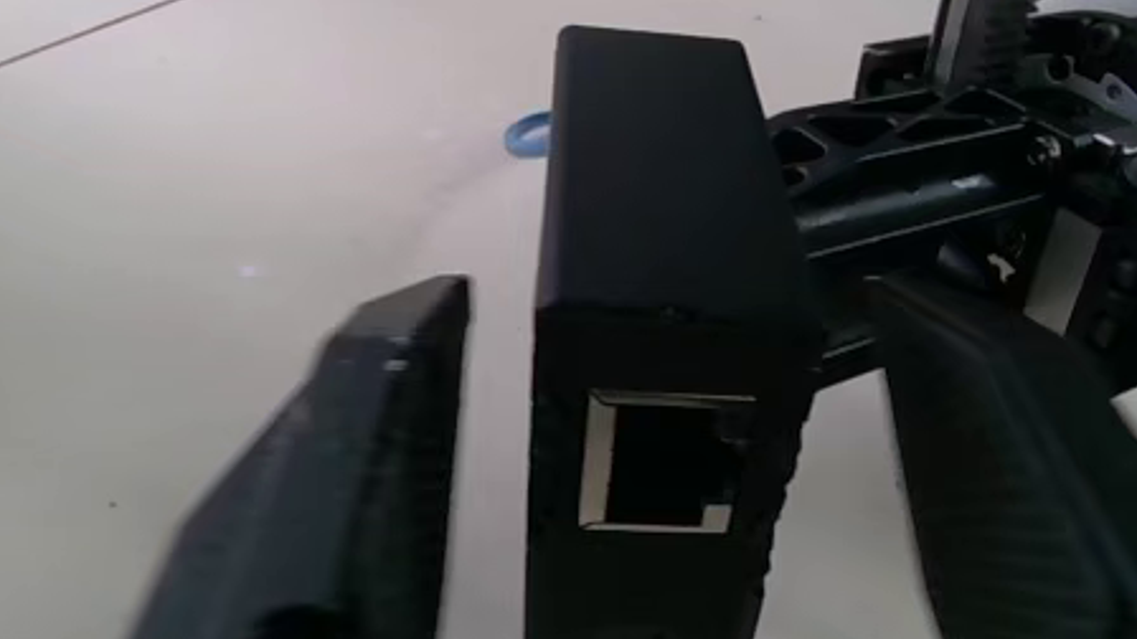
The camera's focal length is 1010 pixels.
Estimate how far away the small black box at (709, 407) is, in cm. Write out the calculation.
Real size ≈ 2.3 cm
Opposite edges: (535, 399), (808, 412)
Size in pixels = √((808 − 535)² + (412 − 399)²) = 273 px
Depth = focal length × real size / size in pixels = 1010 × 2.3 / 273 = 8.5 cm
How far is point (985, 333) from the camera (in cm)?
8.8
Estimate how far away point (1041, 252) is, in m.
0.129
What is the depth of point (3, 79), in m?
0.274
